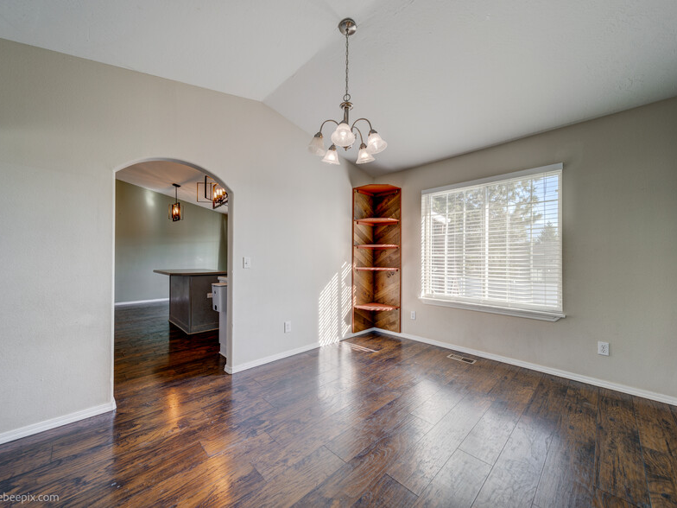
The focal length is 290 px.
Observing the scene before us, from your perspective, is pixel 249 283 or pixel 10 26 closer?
pixel 10 26

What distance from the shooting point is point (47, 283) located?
200cm

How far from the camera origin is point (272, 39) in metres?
2.15

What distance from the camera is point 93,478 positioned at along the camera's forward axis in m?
1.54

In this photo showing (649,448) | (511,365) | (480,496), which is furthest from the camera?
(511,365)

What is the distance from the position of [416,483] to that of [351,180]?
11.4 ft

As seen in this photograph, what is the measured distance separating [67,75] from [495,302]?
4257 mm

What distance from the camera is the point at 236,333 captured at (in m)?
2.88

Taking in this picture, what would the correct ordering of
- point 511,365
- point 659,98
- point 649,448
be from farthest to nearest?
point 511,365
point 659,98
point 649,448

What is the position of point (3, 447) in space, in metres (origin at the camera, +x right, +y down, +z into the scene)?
(-2.10, 1.21, 1.81)

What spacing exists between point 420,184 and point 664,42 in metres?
2.31

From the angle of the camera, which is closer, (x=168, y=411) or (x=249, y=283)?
(x=168, y=411)

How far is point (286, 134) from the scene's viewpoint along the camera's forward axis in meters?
3.34

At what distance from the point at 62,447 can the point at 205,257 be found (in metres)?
7.35

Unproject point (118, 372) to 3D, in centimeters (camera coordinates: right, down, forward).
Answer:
(-221, 119, 290)

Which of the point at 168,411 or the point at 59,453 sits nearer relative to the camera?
the point at 59,453

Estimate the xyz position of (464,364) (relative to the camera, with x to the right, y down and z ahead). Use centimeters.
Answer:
(136, 119, 308)

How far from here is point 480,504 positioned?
1.36 metres

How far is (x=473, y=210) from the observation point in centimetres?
335

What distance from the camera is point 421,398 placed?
7.78 ft

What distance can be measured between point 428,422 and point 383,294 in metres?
2.34

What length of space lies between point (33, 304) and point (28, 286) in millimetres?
127

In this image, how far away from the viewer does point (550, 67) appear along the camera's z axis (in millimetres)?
2120
